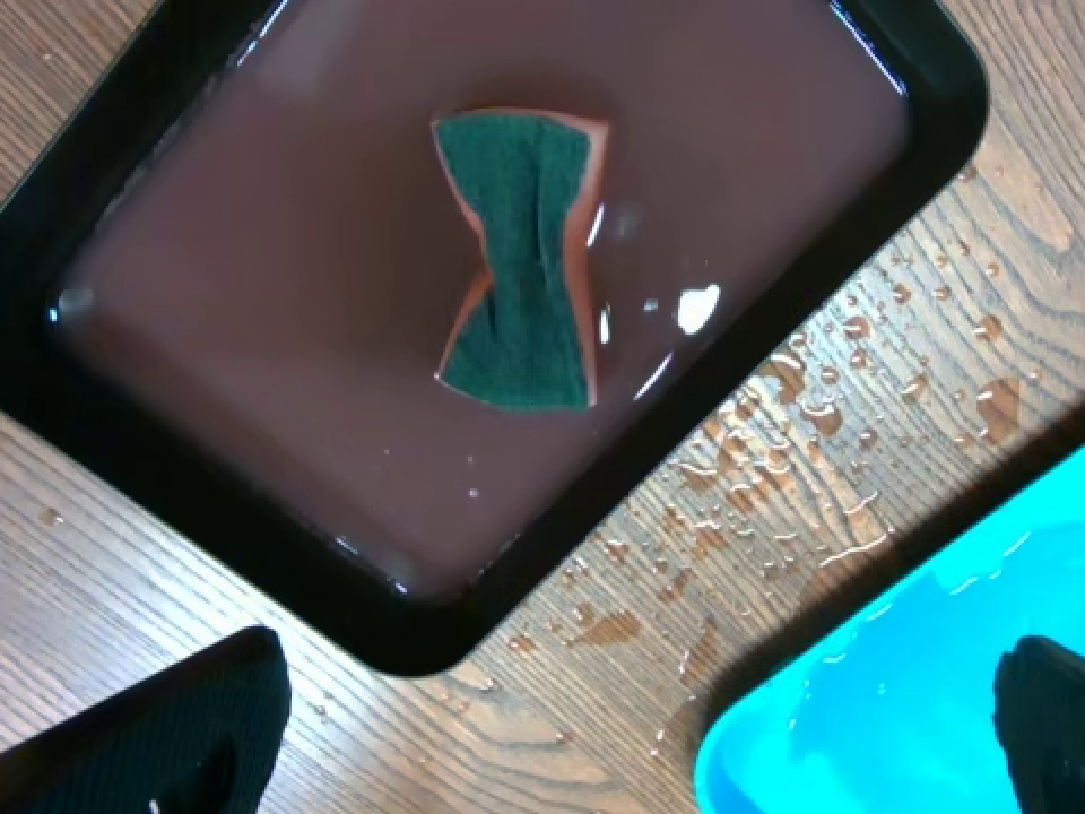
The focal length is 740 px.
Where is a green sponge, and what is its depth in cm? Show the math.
Pixel: (521, 258)
Opposite edges: (519, 109), (519, 410)
Size in the image = 410 - 109 = 301 px
Physical size ≈ 9.0 cm
Distance = focal length · physical size / size in the image = 740 · 9.0 / 301 = 22.1 cm
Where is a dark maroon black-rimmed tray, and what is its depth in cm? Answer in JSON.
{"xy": [10, 340], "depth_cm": 22.8}
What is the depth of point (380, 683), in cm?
29.5
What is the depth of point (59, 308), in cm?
23.8
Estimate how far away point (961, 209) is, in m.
0.259
